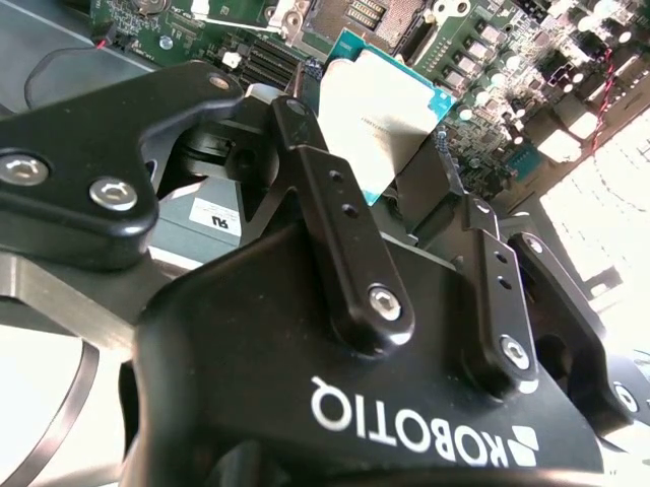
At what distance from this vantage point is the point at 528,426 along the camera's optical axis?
7.9 cm

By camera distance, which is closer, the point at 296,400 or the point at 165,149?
the point at 296,400

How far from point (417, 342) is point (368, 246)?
22 millimetres

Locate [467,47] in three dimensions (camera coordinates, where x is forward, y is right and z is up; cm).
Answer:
(23.6, 8.5, 11.3)

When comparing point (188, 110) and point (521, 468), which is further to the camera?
point (188, 110)

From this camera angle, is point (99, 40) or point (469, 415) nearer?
point (469, 415)

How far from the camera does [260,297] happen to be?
0.237 ft

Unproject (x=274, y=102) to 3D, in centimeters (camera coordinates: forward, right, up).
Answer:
(12.0, -1.5, 4.0)

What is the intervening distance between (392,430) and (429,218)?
9.7 cm

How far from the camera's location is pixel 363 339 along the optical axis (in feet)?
0.233

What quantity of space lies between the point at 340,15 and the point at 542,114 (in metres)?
0.144

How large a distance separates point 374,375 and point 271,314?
0.070 feet

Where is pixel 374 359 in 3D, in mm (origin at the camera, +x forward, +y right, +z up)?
(74, 9, -22)

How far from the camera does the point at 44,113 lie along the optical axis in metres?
0.079

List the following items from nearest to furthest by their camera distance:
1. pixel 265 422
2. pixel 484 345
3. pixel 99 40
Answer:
pixel 265 422
pixel 484 345
pixel 99 40

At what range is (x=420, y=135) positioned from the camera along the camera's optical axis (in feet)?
0.557

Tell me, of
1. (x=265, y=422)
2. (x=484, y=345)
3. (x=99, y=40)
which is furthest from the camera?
(x=99, y=40)

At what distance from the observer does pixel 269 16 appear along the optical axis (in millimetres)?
228

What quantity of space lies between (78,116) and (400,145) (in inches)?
4.77

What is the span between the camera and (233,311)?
0.068 meters

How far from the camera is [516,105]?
0.850 ft

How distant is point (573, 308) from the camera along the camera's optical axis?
114 mm

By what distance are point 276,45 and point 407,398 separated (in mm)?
226
